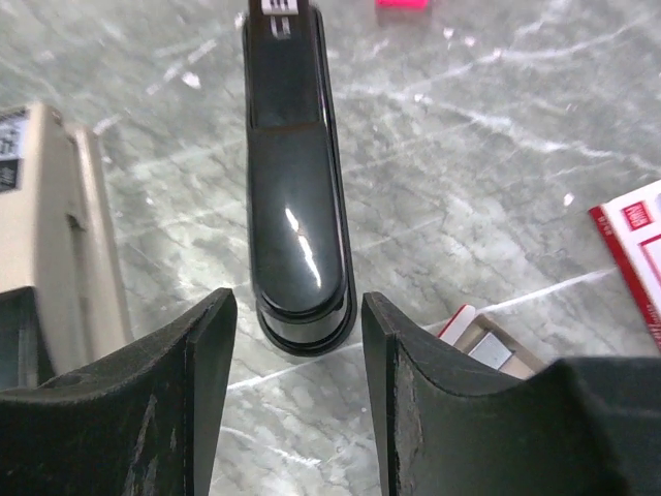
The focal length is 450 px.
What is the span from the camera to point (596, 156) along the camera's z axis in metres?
0.20

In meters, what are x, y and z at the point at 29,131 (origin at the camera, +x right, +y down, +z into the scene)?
(-0.115, -0.044, 0.165)

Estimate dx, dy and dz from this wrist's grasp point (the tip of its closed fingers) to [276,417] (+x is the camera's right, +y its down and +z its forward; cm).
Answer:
(-1.2, 5.2, 3.5)

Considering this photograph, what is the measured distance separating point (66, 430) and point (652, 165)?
23.3 cm

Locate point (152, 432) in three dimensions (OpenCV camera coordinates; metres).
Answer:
(-0.030, 0.031, 0.074)

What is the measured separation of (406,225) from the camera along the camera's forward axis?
195 millimetres

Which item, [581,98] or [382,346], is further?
[581,98]

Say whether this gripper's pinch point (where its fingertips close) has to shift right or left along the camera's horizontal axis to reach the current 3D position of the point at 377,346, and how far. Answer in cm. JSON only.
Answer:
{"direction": "right", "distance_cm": 2.2}

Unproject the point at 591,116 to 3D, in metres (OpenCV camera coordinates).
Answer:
(0.116, -0.059, 0.202)

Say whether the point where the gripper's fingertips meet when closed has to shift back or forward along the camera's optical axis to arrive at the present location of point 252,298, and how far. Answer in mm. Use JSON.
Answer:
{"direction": "forward", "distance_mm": 42}

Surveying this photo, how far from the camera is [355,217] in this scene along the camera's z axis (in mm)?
196

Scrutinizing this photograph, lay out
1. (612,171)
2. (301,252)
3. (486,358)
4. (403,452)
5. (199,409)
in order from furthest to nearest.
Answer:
1. (612,171)
2. (486,358)
3. (301,252)
4. (199,409)
5. (403,452)

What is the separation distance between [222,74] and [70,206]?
89 millimetres

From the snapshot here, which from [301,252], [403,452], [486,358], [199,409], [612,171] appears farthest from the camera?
[612,171]

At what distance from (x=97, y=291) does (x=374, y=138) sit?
0.14 m

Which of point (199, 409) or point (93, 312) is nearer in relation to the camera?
point (199, 409)

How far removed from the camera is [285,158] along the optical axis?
0.446ft

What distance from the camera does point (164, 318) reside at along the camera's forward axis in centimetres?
19.0

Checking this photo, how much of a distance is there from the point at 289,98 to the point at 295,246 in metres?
0.05

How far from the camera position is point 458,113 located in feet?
0.67

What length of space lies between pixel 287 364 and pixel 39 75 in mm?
180

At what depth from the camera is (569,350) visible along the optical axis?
187mm

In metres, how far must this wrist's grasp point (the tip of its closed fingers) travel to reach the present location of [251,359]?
0.05

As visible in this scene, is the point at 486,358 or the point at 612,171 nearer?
the point at 486,358

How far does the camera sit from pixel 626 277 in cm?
18.8

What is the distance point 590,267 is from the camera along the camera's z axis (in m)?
0.19

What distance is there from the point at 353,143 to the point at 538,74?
0.09 meters
